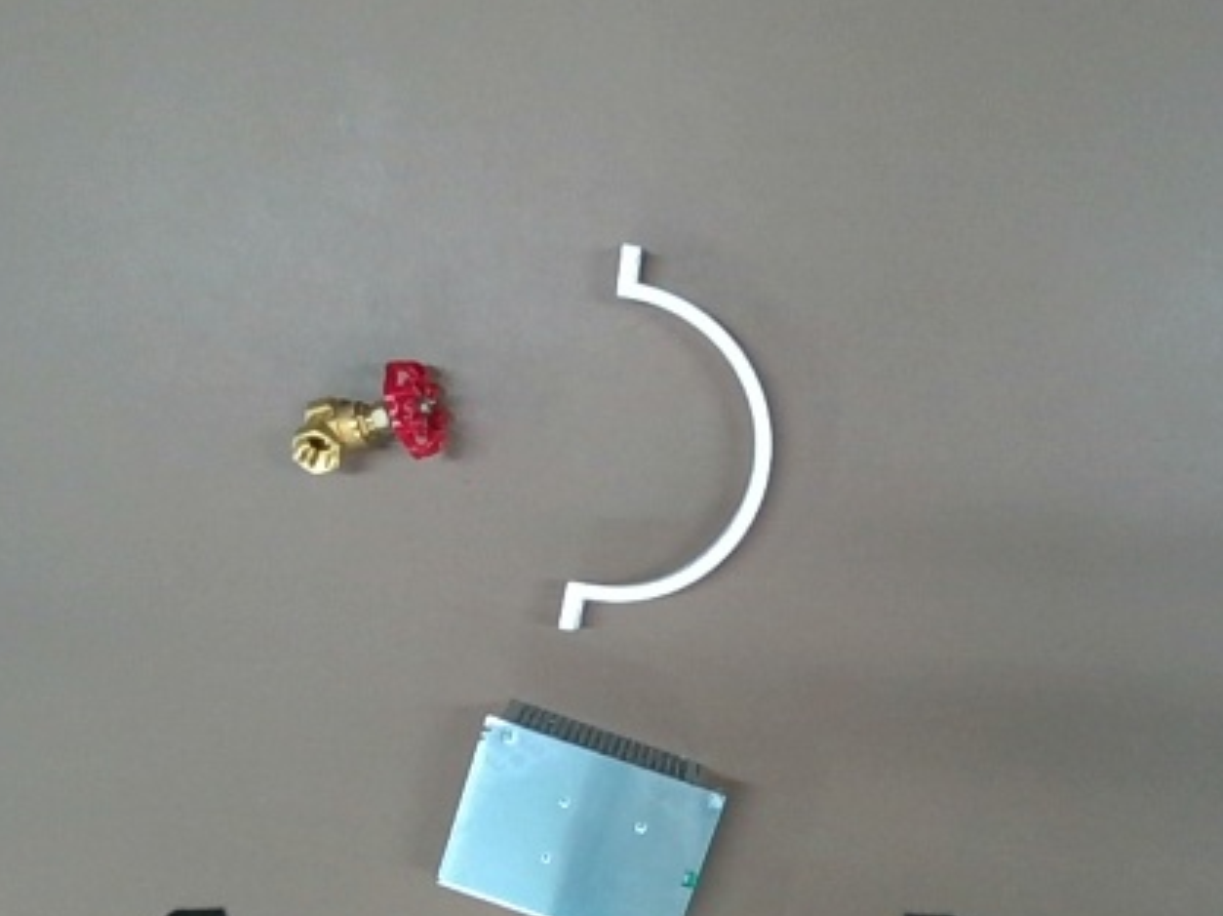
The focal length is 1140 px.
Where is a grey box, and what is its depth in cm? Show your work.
Position in the image: (583, 829)
Opposite edges: (465, 788), (701, 867)
Apparent size = √((701 - 465)² + (867 - 788)²) = 249 px
Actual size ≈ 12.9 cm
Depth = focal length × actual size / apparent size = 1140 × 12.9 / 249 = 59.1 cm
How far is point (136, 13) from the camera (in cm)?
58.2
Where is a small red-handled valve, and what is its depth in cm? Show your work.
Position in the image: (337, 425)
Opposite edges: (301, 426), (443, 404)
Apparent size = √((443 - 301)² + (426 - 404)²) = 144 px
Actual size ≈ 7.4 cm
Depth = focal length × actual size / apparent size = 1140 × 7.4 / 144 = 58.6 cm
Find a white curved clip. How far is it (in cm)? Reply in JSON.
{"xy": [636, 288], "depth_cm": 56.3}
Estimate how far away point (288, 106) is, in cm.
58.3
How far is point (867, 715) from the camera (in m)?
0.61
